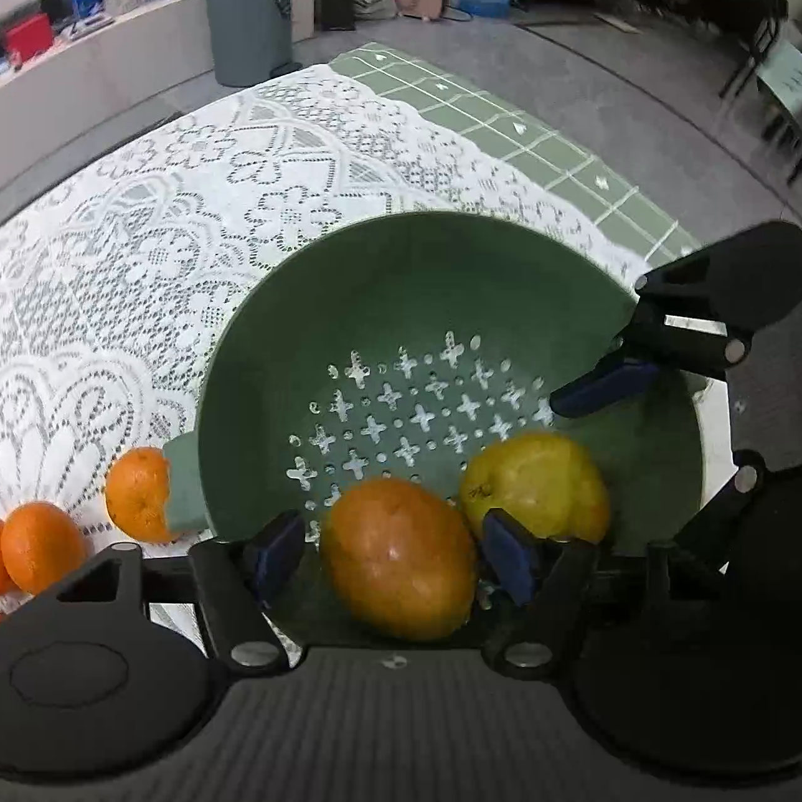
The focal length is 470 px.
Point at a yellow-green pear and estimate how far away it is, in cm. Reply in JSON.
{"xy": [537, 484], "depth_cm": 18.0}
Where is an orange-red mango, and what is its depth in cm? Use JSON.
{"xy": [401, 556], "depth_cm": 14.7}
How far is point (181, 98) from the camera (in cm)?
107.5
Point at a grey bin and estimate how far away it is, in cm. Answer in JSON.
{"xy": [251, 37], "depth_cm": 96.4}
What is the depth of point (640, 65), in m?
1.606
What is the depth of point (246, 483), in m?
0.169
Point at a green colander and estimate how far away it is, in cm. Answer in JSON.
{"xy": [423, 284], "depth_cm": 22.6}
